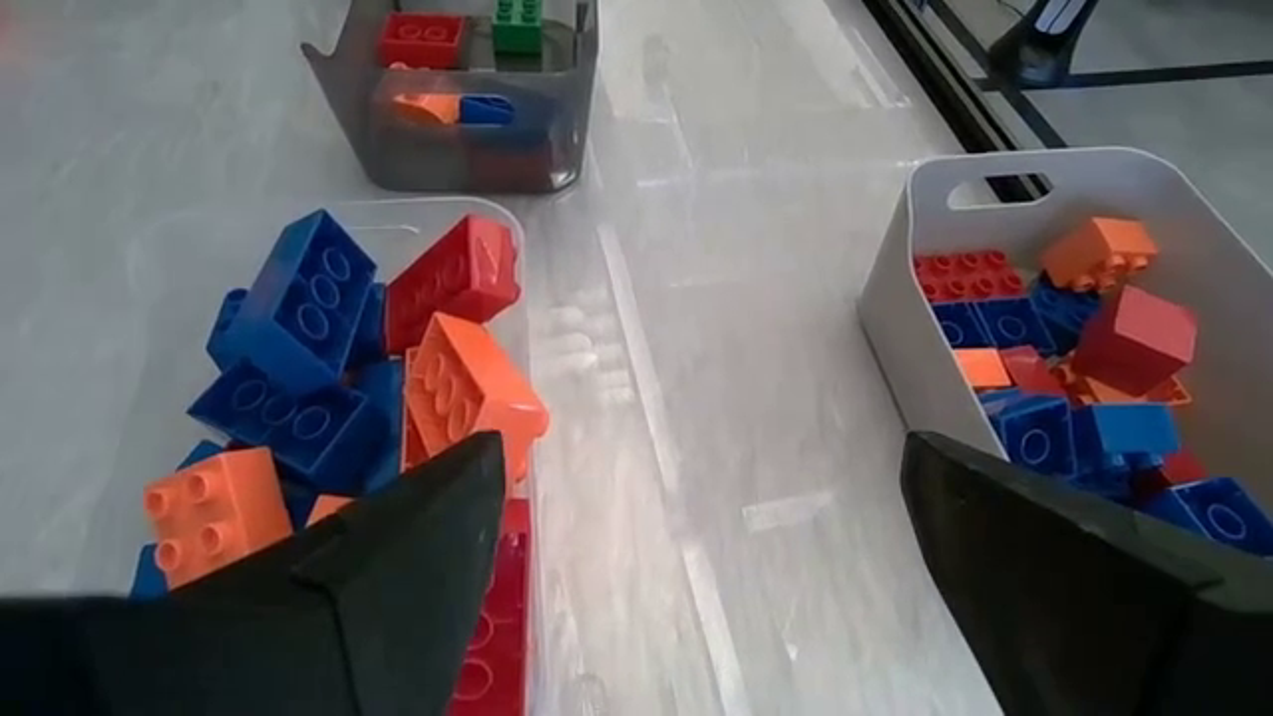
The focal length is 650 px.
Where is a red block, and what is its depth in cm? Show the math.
Pixel: (1138, 339)
Endpoints: (1119, 388), (1156, 298)
Span in the image = √((1156 - 1119)² + (388 - 298)²) = 97 px
Real span ≈ 4.1 cm
Depth = focal length × real span / span in the image = 650 × 4.1 / 97 = 27.5 cm
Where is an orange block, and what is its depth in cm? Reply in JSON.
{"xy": [213, 506], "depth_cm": 19.8}
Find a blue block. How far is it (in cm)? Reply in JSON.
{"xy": [293, 327], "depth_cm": 21.6}
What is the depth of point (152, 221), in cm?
34.5
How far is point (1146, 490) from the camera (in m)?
0.254
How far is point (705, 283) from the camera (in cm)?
34.8
